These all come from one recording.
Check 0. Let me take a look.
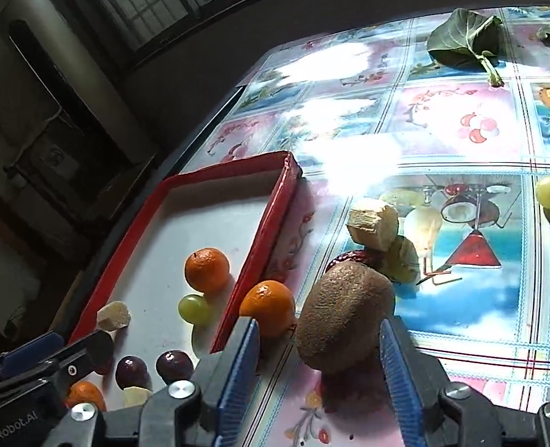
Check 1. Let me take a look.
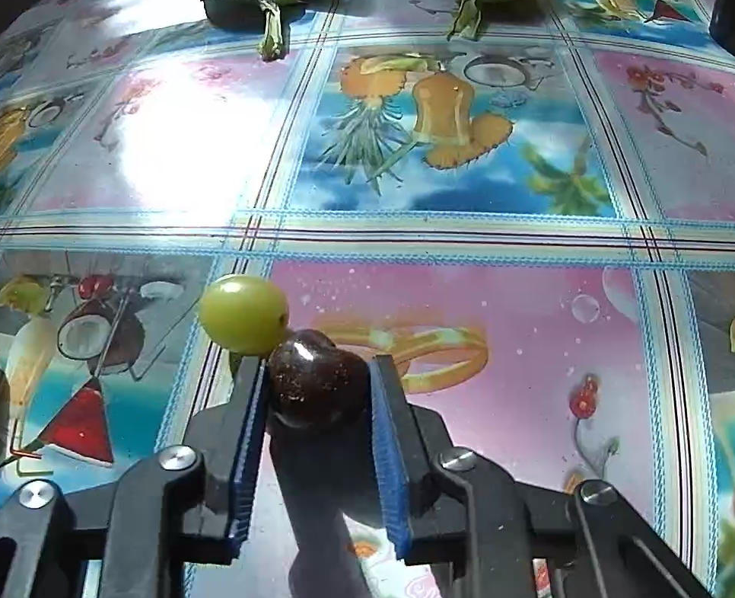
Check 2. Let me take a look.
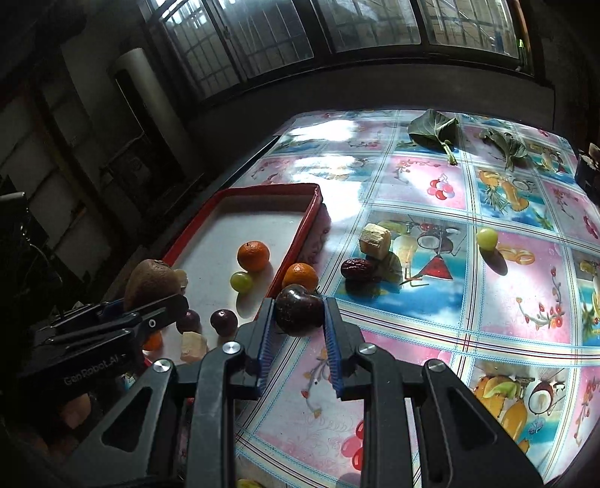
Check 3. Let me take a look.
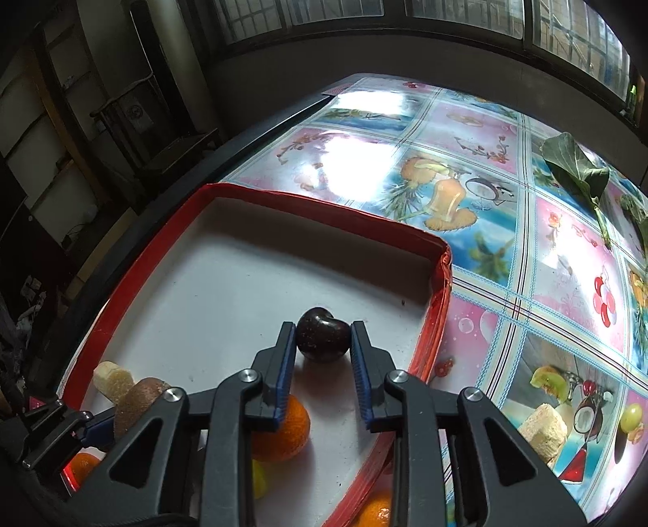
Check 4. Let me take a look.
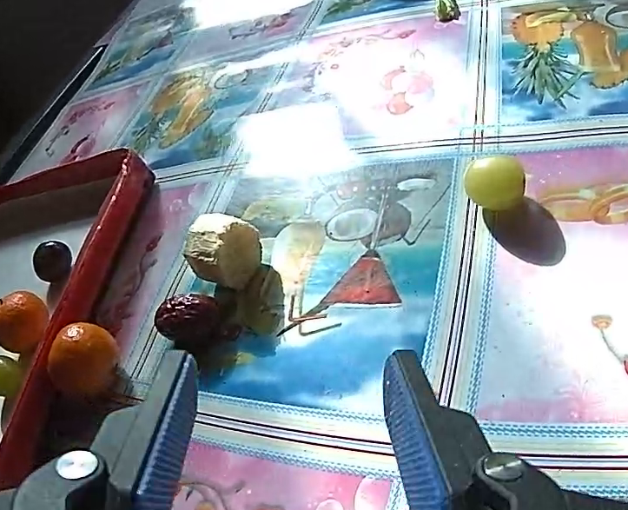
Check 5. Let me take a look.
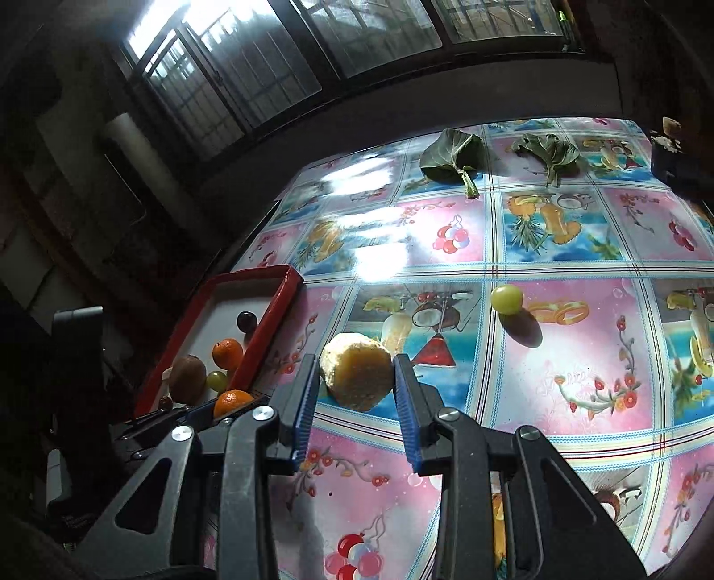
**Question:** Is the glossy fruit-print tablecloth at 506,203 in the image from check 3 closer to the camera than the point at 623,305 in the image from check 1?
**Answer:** no

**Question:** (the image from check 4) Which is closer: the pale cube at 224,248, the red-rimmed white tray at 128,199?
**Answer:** the pale cube

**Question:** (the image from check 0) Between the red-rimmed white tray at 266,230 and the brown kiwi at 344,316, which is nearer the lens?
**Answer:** the brown kiwi

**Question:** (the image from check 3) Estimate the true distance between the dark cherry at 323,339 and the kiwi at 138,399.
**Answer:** ~96 millimetres

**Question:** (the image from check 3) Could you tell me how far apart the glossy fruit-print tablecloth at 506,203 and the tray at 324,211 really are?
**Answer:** ~159 millimetres

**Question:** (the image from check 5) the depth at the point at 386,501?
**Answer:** ~136 millimetres

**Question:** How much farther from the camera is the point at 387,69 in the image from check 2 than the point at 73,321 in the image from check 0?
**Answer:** 470 millimetres

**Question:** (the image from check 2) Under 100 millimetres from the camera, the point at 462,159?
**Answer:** no

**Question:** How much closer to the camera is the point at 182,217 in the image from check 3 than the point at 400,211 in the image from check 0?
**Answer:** 45 millimetres

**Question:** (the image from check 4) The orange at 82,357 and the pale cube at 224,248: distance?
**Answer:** ~79 millimetres

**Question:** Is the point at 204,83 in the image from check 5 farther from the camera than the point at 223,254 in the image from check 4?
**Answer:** yes

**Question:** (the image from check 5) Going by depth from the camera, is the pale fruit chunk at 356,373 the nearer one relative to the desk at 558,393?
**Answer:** yes

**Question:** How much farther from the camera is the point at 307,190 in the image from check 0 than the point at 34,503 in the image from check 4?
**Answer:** 237 millimetres

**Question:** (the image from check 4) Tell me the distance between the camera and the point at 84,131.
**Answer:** ~445 millimetres

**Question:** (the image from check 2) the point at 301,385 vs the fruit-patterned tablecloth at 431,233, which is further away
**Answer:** the fruit-patterned tablecloth at 431,233

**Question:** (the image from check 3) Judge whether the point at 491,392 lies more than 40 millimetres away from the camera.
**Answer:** yes

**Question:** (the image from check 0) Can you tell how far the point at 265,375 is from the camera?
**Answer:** ~199 millimetres

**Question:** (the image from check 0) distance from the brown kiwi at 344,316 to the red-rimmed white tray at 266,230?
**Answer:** ~108 millimetres

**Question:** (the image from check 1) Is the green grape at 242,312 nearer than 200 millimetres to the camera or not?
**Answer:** yes

